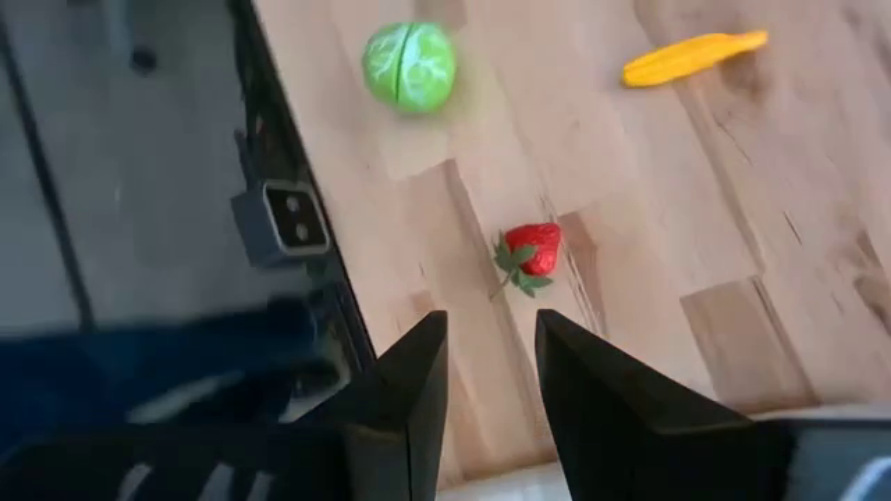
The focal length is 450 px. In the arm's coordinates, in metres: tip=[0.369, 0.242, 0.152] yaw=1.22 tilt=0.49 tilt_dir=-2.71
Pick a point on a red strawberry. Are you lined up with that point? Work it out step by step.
Red strawberry: at (529, 251)
Where the gripper would land: (571, 279)
Error right in the image: about -0.018 m
Error up in the image: about 0.017 m
Image right, in the arm's axes = (cos(yaw), sin(yaw)) = (cos(1.22), sin(1.22)) = (0.344, 0.939)
Image up, in the arm's axes = (-sin(yaw), cos(yaw)) = (-0.939, 0.344)
Move = error right * image right + error up * image up = -0.018 * (0.344, 0.939) + 0.017 * (-0.939, 0.344) = (-0.022, -0.011) m
Goal = tip + move = (0.369, 0.242) + (-0.022, -0.011) = (0.347, 0.231) m
Distance to move = sqrt((-0.022)^2 + (-0.011)^2) = 0.025 m
Lined up (within 0.02 m)? 0.025 >= 0.02, so no
